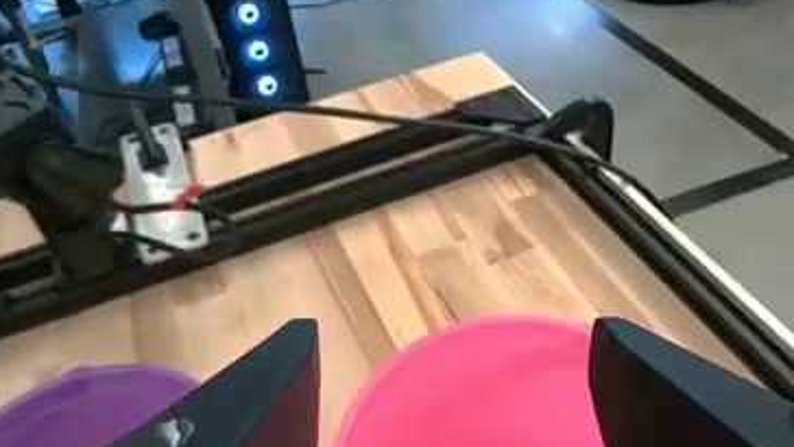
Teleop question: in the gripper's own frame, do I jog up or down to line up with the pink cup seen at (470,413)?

Down.

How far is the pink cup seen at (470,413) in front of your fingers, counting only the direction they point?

205 mm.

